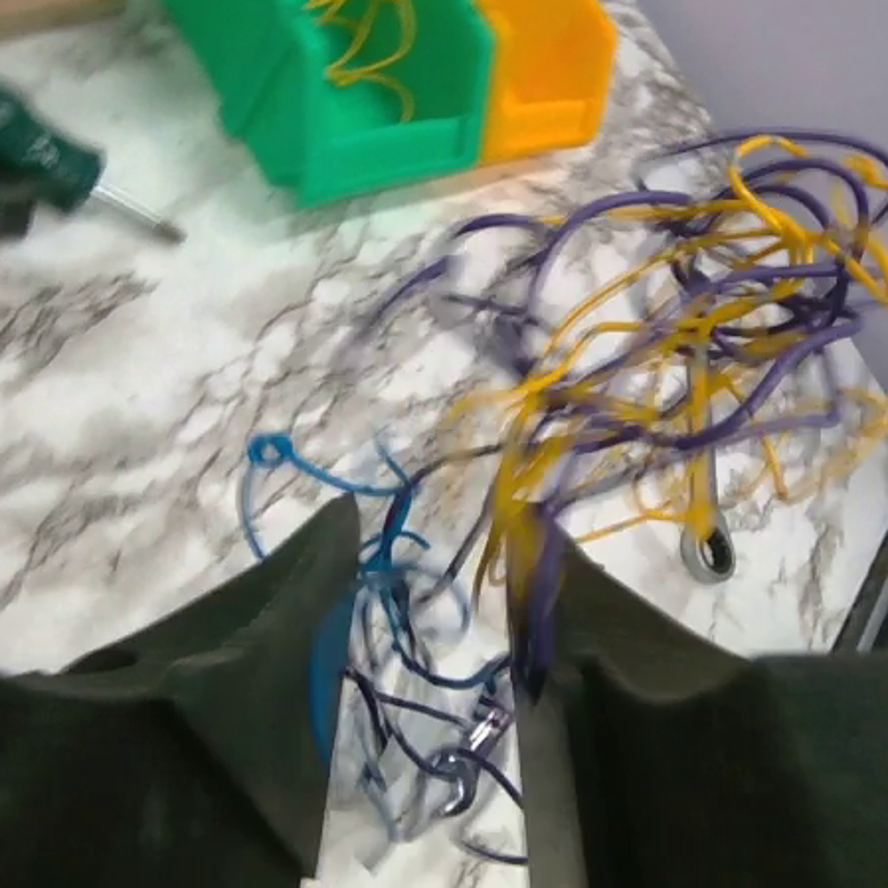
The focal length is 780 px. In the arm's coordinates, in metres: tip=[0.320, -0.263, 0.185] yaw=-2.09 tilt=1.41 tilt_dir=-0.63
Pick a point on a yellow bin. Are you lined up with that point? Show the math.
Yellow bin: pixel (554, 32)
Going straight down, the gripper lands at: (177, 665)
Offset right in the image ~ 0.141 m
Offset up in the image ~ 0.388 m
Image right, in the arm's axes = (cos(yaw), sin(yaw)) = (cos(-2.09), sin(-2.09)) = (-0.496, -0.868)
Image up, in the arm's axes = (-sin(yaw), cos(yaw)) = (0.868, -0.496)
Move = offset right * image right + offset up * image up = 0.141 * (-0.496, -0.868) + 0.388 * (0.868, -0.496) = (0.267, -0.315) m
New position = tip + move = (0.320, -0.263) + (0.267, -0.315) = (0.587, -0.578) m
Distance to move = sqrt(0.267**2 + (-0.315)**2) = 0.413 m
Lined up (within 0.02 m)? 0.413 >= 0.02, so no
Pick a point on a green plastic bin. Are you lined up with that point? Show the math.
Green plastic bin: pixel (327, 141)
Going straight down, the gripper lands at: (177, 665)
Offset right in the image ~ 0.008 m
Offset up in the image ~ 0.211 m
Image right, in the arm's axes = (cos(yaw), sin(yaw)) = (cos(-2.09), sin(-2.09)) = (-0.496, -0.868)
Image up, in the arm's axes = (-sin(yaw), cos(yaw)) = (0.868, -0.496)
Move = offset right * image right + offset up * image up = 0.008 * (-0.496, -0.868) + 0.211 * (0.868, -0.496) = (0.179, -0.112) m
New position = tip + move = (0.320, -0.263) + (0.179, -0.112) = (0.499, -0.375) m
Distance to move = sqrt(0.179**2 + (-0.112)**2) = 0.211 m
Lined up (within 0.02 m)? 0.211 >= 0.02, so no
